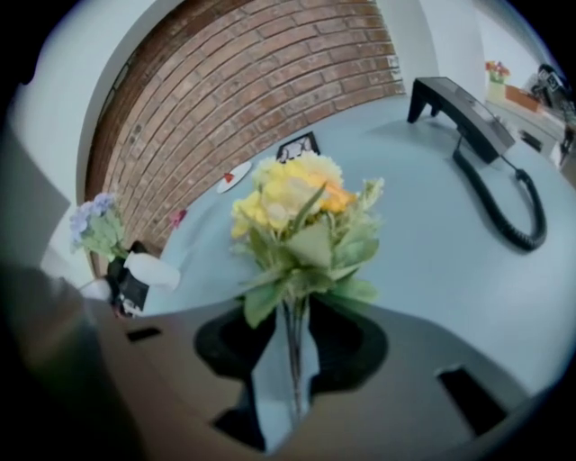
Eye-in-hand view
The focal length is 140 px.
- is point 187,214 further away than 30 in from cam
Answer yes or no.
- no
- Could you check if point 313,103 is closer to the camera than 9 in? Answer yes or no.
- no
- Distance of point 313,103 relative to point 279,320 (inches)?
- 24.3 in
- Figure out whether point 390,124 or point 407,182 is nearer the camera.
- Point 407,182 is closer.
- is the camera less than 2.5 in away from point 279,320
Answer yes or no.
- no
- Need depth of point 325,128 from the camera. Report lengths in inches.
- Close to 14.3 in.
- Report the depth value at point 284,190. Report lengths in inches.
- Somewhere near 4.5 in.
